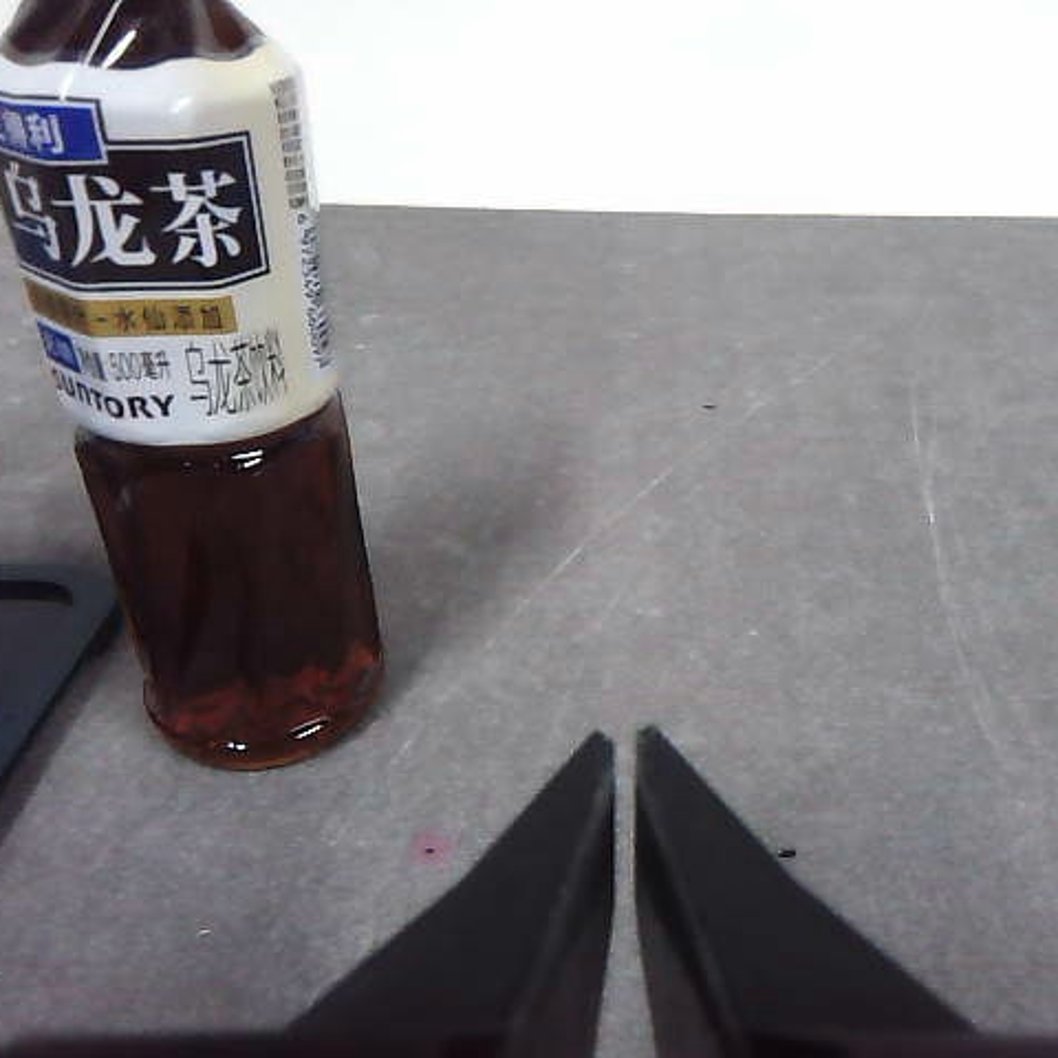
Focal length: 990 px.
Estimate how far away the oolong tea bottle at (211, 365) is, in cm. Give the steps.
Actual size ≈ 5.8 cm
Edge pixels: (66, 409), (328, 330)
Size in the image = √((328 − 66)² + (409 − 330)²) = 274 px
Distance from the camera = focal length × actual size ÷ size in the image = 990 × 5.8 ÷ 274 = 21.0 cm
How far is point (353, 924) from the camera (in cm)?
23.0
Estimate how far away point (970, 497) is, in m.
0.390
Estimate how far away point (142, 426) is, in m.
0.209
